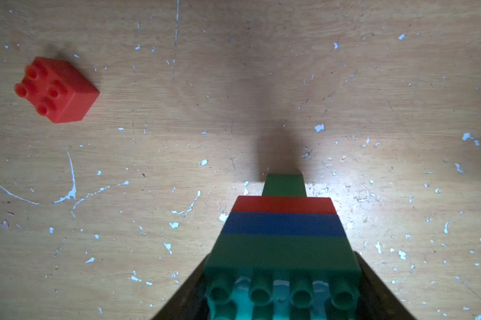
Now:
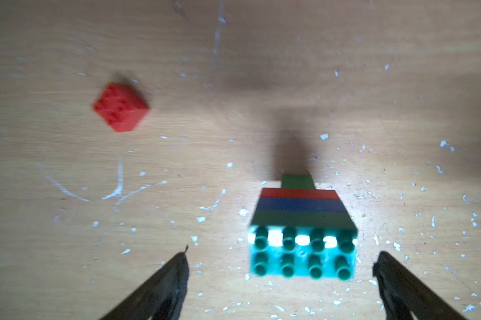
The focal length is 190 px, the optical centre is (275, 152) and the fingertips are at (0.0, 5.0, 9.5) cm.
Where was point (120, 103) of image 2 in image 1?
[54, 85]
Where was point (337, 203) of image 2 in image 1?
[332, 220]
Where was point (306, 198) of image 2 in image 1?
[292, 212]
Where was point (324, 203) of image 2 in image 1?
[315, 221]
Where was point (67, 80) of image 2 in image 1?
out of view
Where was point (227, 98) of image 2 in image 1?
[196, 78]
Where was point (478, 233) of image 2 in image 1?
out of view
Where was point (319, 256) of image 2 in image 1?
[304, 309]
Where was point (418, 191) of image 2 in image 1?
[431, 193]
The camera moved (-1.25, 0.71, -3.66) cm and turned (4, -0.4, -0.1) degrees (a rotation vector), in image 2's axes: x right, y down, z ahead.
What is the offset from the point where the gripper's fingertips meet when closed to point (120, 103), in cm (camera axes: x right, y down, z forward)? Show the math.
Match in image 1: (54, 85)
Lens distortion: small
With the camera's turn undone = (54, 85) rotated by (-4, 0.4, 0.1) degrees = (62, 100)
Shift in x = 62 − 120 = -58 px
Pixels from centre = 62 − 275 = -213 px
Depth = (focal length × move right − pixels from centre × move ahead) ÷ shift = (190 × (-1.25) − (-213) × (-3.66)) ÷ (-58) = (-237.5 − 779.58) ÷ (-58) = -1017.08 ÷ (-58) = 17.5 cm
Right of the camera ≈ -14.3 cm
Down from the camera ≈ -4.3 cm
From the fingertips = (right, down, depth) − fingertips = (-14.3, -4.3, 17.5) − (0.0, 5.0, 9.5) = (-14.3, -9.3, 8.0) cm
Would closing now pinch that exact spot? no
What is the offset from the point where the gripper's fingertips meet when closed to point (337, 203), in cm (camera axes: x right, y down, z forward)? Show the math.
Match in image 1: (332, 220)
Lens distortion: small
With the camera's turn undone = (332, 220) rotated by (-4, 0.4, 0.1) degrees = (335, 236)
Shift in y = 236 − 203 = 33 px
Pixels from centre = 236 − 152 = 84 px
Depth = (focal length × move down − pixels from centre × move ahead) ÷ shift = (190 × 0.71 − 84 × (-3.66)) ÷ 33 = (134.9 − (-307.44)) ÷ 33 = 442.34 ÷ 33 = 13.4 cm
Right of the camera ≈ 4.4 cm
Down from the camera ≈ 3.3 cm
From the fingertips = (right, down, depth) − fingertips = (4.4, 3.3, 13.4) − (0.0, 5.0, 9.5) = (4.4, -1.7, 3.9) cm
Would closing now pinch that exact spot? no
